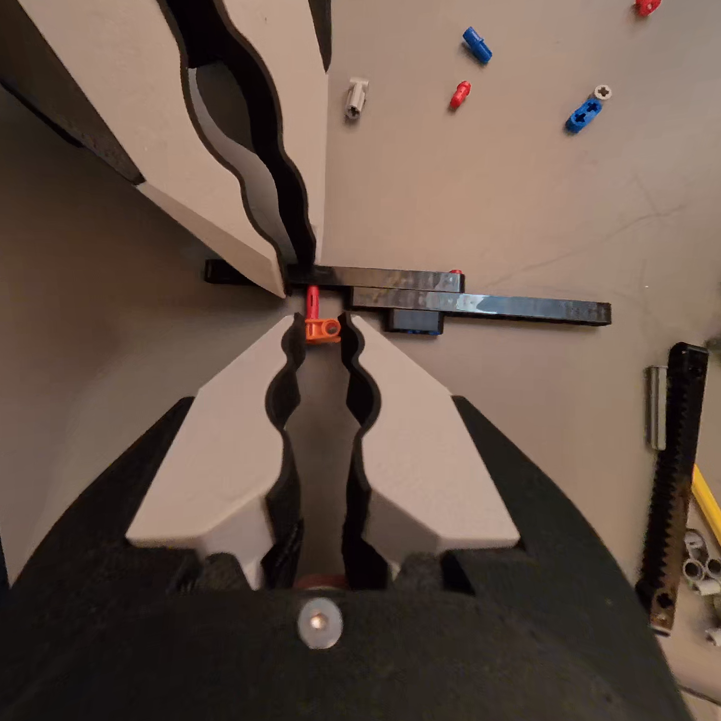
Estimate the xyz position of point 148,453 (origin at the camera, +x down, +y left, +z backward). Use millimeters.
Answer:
(19, 43, -74)

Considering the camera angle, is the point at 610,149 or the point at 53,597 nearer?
the point at 53,597

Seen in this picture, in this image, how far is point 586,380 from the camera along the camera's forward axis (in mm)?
160

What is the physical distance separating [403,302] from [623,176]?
0.112 meters

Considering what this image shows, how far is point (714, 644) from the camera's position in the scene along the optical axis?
0.487 feet

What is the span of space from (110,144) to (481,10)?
187 millimetres

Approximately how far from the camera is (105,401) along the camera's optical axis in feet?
0.463

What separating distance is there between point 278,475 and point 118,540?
0.028 metres

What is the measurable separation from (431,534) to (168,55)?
0.381 ft

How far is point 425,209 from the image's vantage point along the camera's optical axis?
0.166 metres

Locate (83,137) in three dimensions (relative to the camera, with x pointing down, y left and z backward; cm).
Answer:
(-5.0, 6.3, -8.1)

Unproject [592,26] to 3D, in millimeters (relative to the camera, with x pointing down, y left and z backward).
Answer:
(-153, -104, -187)

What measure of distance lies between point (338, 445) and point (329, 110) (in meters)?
0.145

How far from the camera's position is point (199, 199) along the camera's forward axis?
104mm

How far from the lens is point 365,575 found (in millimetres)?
140

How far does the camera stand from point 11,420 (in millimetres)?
136

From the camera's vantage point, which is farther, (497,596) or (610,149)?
(610,149)

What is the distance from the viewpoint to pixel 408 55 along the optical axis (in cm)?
17.7

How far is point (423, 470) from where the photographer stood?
0.077 m

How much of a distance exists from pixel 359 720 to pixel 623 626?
0.128 ft
